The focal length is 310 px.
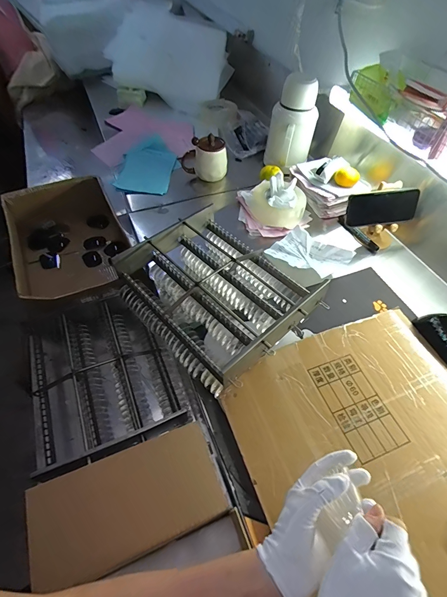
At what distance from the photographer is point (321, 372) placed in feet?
1.79

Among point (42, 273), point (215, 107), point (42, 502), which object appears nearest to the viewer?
point (42, 502)

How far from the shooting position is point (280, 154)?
90.9cm

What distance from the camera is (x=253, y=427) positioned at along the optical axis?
19.35 inches

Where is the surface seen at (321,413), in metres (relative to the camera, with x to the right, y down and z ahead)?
(0.160, 0.187, 0.505)

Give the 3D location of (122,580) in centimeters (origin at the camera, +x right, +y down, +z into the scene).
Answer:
(-10.1, 28.3, 31.2)

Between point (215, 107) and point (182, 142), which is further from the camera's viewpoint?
point (215, 107)

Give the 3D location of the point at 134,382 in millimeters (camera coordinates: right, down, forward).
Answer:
(-184, 172, 639)

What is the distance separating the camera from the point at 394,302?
2.155 feet

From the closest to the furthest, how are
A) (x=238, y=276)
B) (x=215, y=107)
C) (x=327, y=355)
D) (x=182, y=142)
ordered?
(x=327, y=355) < (x=238, y=276) < (x=182, y=142) < (x=215, y=107)

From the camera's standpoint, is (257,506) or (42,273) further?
(42,273)

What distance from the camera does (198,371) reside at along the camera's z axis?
20.38 inches

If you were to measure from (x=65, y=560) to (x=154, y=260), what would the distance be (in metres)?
0.48

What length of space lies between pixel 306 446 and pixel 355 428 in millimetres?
86

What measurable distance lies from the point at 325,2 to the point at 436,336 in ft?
2.98

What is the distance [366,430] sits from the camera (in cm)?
49.0

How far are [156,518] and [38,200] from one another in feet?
2.83

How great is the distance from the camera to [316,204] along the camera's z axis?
829 mm

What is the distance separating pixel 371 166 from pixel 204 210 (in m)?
0.54

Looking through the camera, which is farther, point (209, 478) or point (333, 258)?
point (333, 258)

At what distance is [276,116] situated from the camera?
0.90m

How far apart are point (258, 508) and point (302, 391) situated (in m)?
0.18

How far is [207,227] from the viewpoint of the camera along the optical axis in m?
0.70
